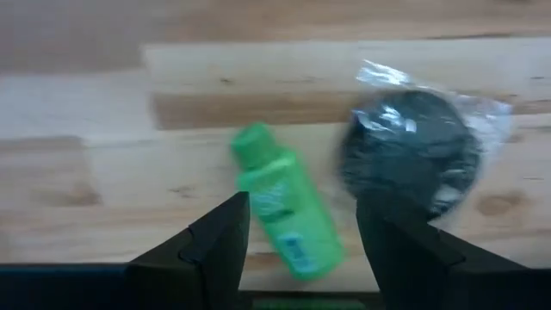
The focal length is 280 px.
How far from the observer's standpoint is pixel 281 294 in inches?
8.00

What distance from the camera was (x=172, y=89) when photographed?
0.484 feet

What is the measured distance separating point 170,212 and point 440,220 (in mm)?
186

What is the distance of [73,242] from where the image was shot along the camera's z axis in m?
0.176

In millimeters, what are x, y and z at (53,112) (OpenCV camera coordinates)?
(-118, -24, 146)

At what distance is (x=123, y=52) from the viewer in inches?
5.46

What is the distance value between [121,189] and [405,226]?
157mm

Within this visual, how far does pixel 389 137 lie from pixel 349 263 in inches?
3.95

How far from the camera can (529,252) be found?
219 millimetres

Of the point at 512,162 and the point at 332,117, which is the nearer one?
the point at 332,117

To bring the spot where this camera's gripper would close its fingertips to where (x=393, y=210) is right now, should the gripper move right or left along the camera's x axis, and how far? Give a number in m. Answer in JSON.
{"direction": "right", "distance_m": 0.025}

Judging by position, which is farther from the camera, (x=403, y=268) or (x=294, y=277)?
(x=294, y=277)

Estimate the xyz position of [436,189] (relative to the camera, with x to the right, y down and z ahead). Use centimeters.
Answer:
(10.2, 2.1, 17.8)

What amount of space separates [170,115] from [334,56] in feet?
0.311

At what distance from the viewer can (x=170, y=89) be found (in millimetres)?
147

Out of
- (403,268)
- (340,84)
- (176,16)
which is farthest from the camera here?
(340,84)

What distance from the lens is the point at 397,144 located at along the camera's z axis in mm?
163

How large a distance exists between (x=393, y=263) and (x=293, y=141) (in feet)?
0.326

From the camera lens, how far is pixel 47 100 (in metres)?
0.143

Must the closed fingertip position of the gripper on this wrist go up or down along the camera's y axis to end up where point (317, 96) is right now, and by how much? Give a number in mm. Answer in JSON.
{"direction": "up", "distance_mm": 54}

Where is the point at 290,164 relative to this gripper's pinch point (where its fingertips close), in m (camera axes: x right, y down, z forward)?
(-0.003, -0.015, 0.036)

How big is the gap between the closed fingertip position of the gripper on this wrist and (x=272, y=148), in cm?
4.6

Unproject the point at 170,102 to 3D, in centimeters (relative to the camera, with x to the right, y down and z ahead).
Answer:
(-5.8, -3.0, 15.0)

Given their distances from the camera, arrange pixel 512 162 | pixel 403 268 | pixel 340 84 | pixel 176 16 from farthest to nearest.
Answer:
pixel 512 162
pixel 340 84
pixel 176 16
pixel 403 268

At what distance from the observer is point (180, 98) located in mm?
150

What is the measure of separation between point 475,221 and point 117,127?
0.246 m

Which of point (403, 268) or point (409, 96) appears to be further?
point (409, 96)
